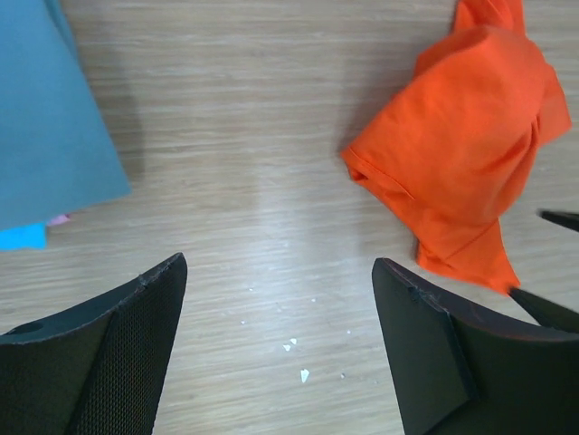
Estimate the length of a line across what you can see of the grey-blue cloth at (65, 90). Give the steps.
Physical span ≈ 16.2 cm
Endpoints: (65, 18), (65, 212)
Apparent span = 212 - 18 = 194 px
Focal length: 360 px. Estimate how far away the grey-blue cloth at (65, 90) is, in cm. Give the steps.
Distance = focal length * physical span / apparent span = 360 * 16.2 / 194 = 30.1 cm
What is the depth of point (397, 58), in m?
0.386
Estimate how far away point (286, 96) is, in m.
0.368
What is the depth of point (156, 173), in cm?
35.2
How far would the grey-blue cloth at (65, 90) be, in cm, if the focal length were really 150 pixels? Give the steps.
Distance = focal length * physical span / apparent span = 150 * 16.2 / 194 = 12.5 cm
